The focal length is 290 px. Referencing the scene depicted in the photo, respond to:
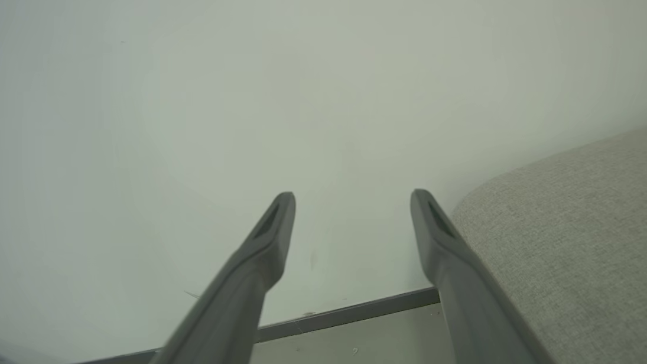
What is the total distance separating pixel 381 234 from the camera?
48.9 centimetres

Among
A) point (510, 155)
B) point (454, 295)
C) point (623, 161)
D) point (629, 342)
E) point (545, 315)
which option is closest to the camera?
point (454, 295)

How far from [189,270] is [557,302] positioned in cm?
56.5

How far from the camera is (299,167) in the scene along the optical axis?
0.434 m

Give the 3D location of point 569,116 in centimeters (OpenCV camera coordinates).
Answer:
(32.7, -8.7, 36.5)

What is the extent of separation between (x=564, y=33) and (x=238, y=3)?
375 millimetres

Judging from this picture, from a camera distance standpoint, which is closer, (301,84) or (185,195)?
(301,84)

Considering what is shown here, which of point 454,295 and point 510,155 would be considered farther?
point 510,155

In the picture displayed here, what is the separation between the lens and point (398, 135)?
0.397 metres

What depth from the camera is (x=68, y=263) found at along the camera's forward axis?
1.866ft

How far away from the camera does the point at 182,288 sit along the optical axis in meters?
0.588

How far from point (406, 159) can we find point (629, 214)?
0.255 meters

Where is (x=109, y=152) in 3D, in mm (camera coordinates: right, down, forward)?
(-316, -43, 442)

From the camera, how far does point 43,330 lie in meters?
0.696

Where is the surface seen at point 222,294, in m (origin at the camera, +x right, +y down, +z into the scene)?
(-0.024, 0.027, 0.070)

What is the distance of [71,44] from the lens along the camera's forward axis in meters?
0.369

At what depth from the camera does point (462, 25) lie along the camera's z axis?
324mm

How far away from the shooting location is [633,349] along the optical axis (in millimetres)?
129

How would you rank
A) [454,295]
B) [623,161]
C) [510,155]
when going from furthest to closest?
[510,155], [623,161], [454,295]

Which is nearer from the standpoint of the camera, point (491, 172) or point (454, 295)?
point (454, 295)

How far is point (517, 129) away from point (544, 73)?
0.074m

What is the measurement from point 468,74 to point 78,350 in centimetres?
105.1

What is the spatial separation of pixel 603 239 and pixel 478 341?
7.70 inches
